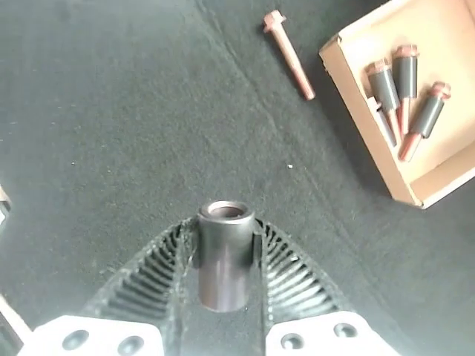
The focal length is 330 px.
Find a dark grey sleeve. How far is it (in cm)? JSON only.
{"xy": [224, 259], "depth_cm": 11.8}
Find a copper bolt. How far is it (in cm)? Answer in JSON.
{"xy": [289, 53], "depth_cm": 28.3}
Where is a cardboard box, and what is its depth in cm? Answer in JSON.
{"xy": [452, 37], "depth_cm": 31.4}
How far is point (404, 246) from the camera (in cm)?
32.6
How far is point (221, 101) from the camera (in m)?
0.289
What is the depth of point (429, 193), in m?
0.283
